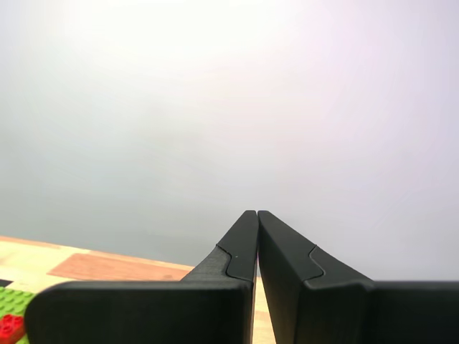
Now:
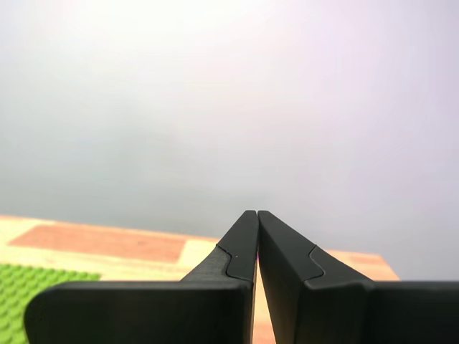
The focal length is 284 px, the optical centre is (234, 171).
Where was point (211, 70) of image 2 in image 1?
[237, 96]
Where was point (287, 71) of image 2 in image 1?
[312, 96]
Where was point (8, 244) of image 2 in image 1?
[48, 272]
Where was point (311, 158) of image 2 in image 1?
[336, 183]
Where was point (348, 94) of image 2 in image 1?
[375, 119]
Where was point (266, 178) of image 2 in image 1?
[290, 201]
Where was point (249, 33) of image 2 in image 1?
[274, 60]
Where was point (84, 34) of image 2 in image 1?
[119, 64]
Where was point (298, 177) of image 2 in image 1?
[323, 201]
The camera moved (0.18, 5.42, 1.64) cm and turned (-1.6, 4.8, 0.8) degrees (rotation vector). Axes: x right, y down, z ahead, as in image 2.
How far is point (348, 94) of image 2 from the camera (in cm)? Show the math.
Match in image 1: (375, 119)
Lens distortion: small
With the camera's turn undone = (375, 119) rotated by (1.6, -4.8, -0.8) degrees = (346, 111)
Shift in y = 111 - 94 = 17 px
Pixels from centre = 111 - 171 = -60 px
Depth = (focal length · move down - pixels from centre · move ahead) / shift = (284 · 5.42 - (-60) · 1.64) / 17 = (1539.28 - (-98.4)) / 17 = 1637.68 / 17 = 96.3 cm
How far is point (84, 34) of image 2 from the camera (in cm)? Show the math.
Match in image 1: (119, 64)
Lens distortion: small
With the camera's turn undone = (119, 64) rotated by (1.6, -4.8, -0.8) degrees = (87, 52)
Shift in y = 52 - 34 = 18 px
Pixels from centre = 52 - 171 = -119 px
Depth = (focal length · move down - pixels from centre · move ahead) / shift = (284 · 5.42 - (-119) · 1.64) / 18 = (1539.28 - (-195.16)) / 18 = 1734.44 / 18 = 96.4 cm
